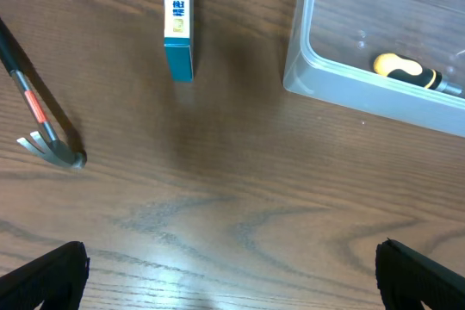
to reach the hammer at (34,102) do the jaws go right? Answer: No.
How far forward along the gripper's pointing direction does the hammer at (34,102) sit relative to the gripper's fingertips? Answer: 175 millimeters.
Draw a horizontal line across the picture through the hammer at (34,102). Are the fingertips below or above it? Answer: Below.
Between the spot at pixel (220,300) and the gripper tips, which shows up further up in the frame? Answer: The gripper tips.
